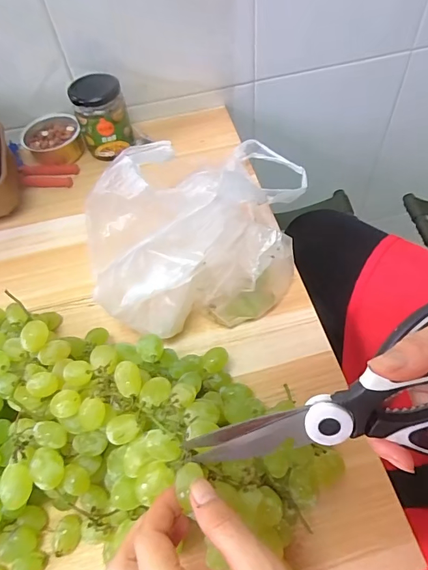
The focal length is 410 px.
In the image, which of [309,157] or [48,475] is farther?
[309,157]

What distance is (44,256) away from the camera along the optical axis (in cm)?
48.4

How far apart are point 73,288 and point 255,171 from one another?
0.922ft

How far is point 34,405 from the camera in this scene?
31.0 cm

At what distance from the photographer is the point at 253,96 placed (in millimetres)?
622

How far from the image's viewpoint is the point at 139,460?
25.7cm

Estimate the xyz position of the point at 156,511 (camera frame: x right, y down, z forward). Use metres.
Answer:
(-0.030, 0.118, 0.215)

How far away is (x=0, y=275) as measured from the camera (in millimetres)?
470

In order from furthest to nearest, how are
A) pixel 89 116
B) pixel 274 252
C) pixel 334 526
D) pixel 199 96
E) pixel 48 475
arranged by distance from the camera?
pixel 199 96
pixel 89 116
pixel 274 252
pixel 334 526
pixel 48 475

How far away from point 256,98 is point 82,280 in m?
0.39

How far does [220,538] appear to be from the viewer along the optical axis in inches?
7.60

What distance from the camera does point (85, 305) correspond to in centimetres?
43.9

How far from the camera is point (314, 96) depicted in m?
0.64

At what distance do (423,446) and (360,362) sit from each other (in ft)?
0.64

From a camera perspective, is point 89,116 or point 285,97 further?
point 285,97

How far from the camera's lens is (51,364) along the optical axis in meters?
0.33

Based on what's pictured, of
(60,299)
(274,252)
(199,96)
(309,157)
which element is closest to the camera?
(274,252)

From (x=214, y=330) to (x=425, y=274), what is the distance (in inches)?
8.81

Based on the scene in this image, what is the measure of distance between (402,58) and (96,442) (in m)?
0.68

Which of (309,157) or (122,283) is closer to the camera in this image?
(122,283)

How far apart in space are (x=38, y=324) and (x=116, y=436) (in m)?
0.12

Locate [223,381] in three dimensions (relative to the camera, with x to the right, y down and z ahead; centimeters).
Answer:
(0.8, 8.3, 35.1)

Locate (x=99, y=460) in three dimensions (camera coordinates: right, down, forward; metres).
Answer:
(-0.086, 0.132, 0.308)
